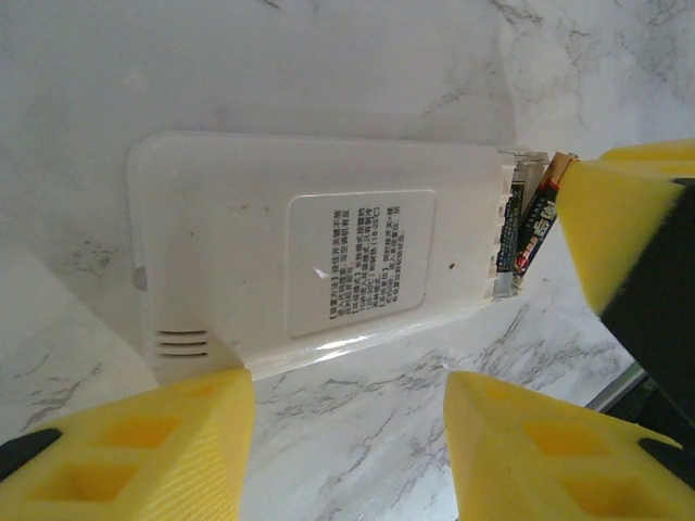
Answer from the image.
What is the distance between the camera and the spot at pixel column 20, row 80 in millimetres? Tell me briefly.
Answer:
It's about 68 mm away.
What is the distance between the camera and the spot at pixel column 180, row 378 in millimetres? Tell me briefly.
Answer:
It's about 81 mm away.
What is the distance between the camera and the spot at pixel column 408, row 313 in millimetres? Tell me briefly.
Answer:
It's about 112 mm away.
What is the distance between the camera and the spot at pixel column 59, row 208 in millimetres? Tell me briefly.
Answer:
It's about 76 mm away.
What is the distance between the camera and the spot at pixel column 355, row 92 in millimetres? Tell me briefly.
Answer:
It's about 106 mm away.
What is the distance between the camera and the spot at pixel column 599, row 280 in millimetres? Tell me briefly.
Answer:
It's about 100 mm away.
Is the spot at pixel column 214, row 20 nearer than 200 mm to the camera or not?
Answer:
Yes
What is the direct line distance between the spot at pixel column 214, row 20 and the spot at pixel column 180, row 378 in millimetres? Tell me briefly.
Answer:
It's about 70 mm.
